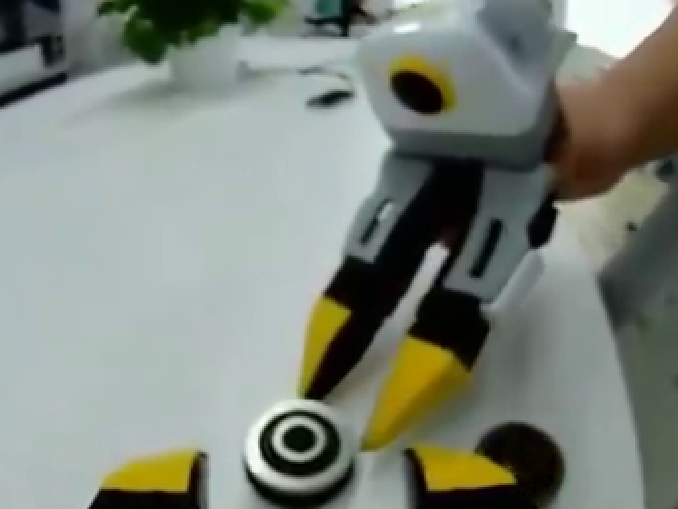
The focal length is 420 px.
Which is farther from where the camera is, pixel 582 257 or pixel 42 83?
pixel 42 83

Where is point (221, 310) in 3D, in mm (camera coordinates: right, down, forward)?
(-66, 32, 229)

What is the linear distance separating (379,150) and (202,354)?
329 millimetres

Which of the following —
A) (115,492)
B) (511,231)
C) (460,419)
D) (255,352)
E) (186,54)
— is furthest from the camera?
(186,54)

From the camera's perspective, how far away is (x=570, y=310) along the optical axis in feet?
0.807

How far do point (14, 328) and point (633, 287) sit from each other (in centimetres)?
42.7

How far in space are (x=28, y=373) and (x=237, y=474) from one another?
129mm

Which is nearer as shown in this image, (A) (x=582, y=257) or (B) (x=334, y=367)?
(B) (x=334, y=367)

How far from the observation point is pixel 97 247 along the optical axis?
27.4 centimetres

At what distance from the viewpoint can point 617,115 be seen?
0.182 m

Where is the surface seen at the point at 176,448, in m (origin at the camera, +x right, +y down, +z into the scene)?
(-0.067, 0.082, 0.154)

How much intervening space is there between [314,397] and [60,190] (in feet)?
1.151

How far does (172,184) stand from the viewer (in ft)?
1.208

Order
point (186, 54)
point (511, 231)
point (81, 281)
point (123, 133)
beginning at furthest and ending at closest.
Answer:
1. point (186, 54)
2. point (123, 133)
3. point (81, 281)
4. point (511, 231)

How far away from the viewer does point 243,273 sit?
259 millimetres

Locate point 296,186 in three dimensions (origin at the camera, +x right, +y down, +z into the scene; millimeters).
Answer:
(-37, -61, 369)

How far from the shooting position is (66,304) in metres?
0.220

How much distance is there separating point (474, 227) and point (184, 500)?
0.140m

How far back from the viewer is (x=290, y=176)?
388 millimetres

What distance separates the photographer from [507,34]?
0.135m

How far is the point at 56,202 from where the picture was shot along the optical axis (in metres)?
0.336

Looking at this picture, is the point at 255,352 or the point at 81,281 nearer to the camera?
the point at 255,352

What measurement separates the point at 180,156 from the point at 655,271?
0.462m
